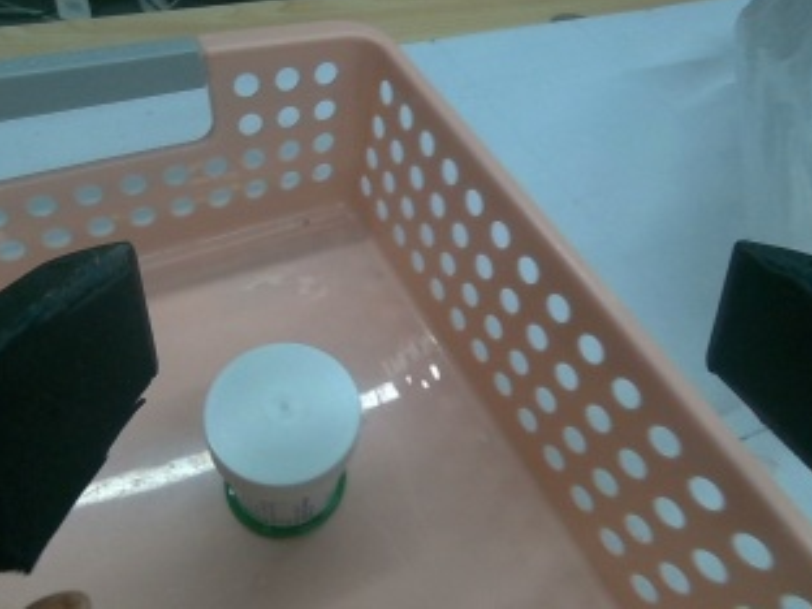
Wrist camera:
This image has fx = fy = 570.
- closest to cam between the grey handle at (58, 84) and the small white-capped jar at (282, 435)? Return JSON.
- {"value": "small white-capped jar"}
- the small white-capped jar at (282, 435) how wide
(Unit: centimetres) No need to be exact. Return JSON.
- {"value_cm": 4}
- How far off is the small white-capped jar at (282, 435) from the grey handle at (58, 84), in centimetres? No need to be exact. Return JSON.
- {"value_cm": 13}
